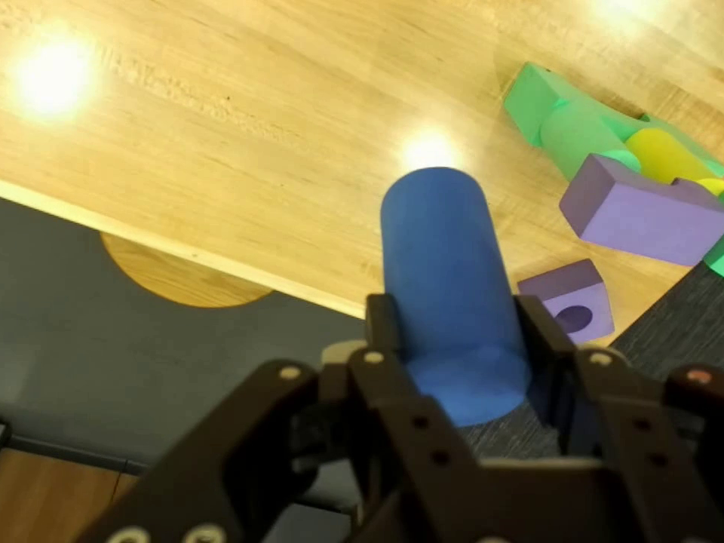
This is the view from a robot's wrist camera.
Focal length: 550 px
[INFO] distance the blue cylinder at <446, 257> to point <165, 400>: 2.08 m.
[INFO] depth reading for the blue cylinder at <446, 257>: 0.16 m.
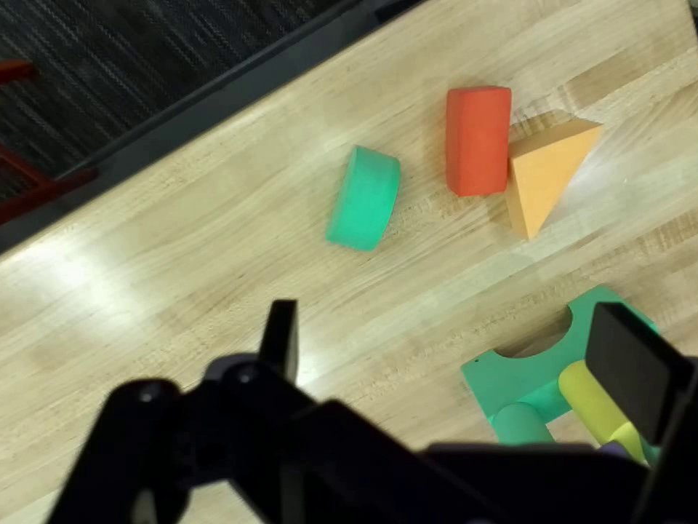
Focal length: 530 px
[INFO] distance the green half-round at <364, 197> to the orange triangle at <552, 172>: 0.14 m.
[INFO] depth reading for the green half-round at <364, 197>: 0.39 m.
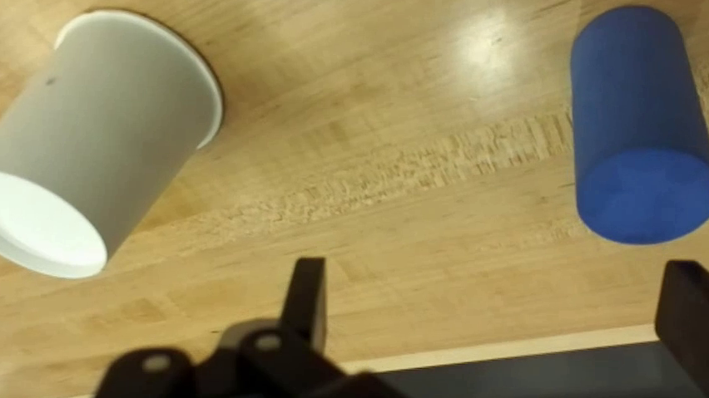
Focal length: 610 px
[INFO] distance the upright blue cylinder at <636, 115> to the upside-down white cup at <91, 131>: 0.18 m.
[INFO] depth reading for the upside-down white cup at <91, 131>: 0.22 m.
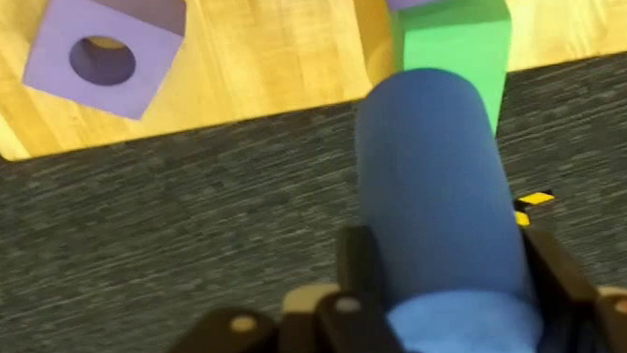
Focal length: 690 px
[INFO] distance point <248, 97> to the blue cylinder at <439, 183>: 0.35 m.
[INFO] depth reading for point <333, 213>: 2.44 m.
